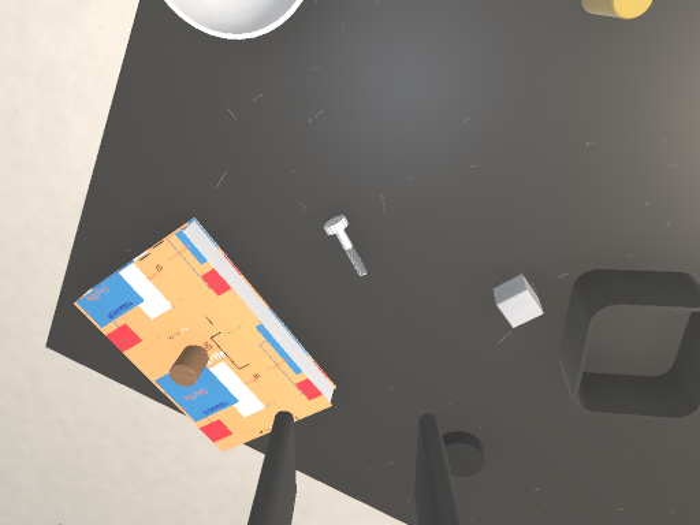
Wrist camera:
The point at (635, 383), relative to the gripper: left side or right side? right
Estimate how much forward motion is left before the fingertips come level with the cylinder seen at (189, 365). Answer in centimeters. 29.6 centimeters
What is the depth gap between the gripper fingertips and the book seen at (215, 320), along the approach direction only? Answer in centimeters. 31.6 centimeters
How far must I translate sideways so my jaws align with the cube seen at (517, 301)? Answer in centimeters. right by 12.5 centimeters
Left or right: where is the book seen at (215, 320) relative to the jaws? left
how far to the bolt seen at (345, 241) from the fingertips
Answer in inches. 12.0 inches
